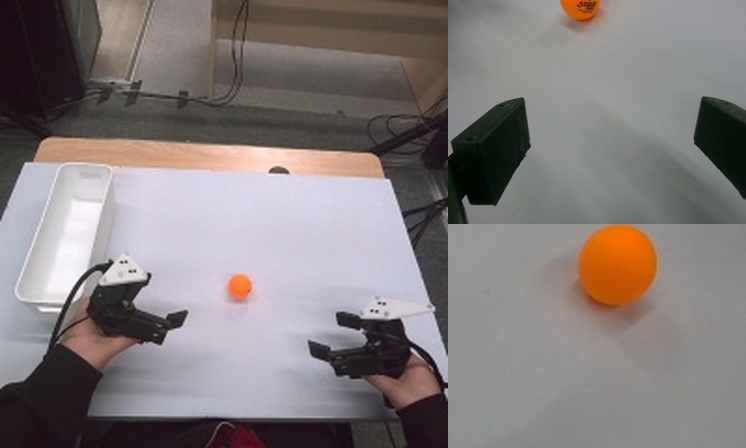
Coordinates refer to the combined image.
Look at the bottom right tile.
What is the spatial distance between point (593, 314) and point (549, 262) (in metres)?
0.042

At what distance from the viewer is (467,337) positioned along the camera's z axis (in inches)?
7.39

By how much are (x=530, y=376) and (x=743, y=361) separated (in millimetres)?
116

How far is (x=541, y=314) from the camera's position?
0.210 metres

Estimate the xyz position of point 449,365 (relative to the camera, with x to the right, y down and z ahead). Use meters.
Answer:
(-0.066, 0.013, 0.175)

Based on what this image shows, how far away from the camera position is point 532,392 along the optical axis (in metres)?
0.179

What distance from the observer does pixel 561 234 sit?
258mm

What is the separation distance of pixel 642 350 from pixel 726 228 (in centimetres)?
14.5

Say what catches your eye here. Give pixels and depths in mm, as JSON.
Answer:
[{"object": "ball", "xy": [618, 264], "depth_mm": 205}]

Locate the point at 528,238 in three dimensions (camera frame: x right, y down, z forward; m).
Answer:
(-0.041, -0.058, 0.246)

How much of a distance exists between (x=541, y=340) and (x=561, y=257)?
6.6 cm

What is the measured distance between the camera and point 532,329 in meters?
0.202

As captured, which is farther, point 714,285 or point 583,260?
point 714,285

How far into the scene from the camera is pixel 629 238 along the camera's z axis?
0.209 meters

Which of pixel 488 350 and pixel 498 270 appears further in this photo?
pixel 498 270

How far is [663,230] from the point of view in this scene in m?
0.292

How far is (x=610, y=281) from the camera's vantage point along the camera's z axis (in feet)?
0.679
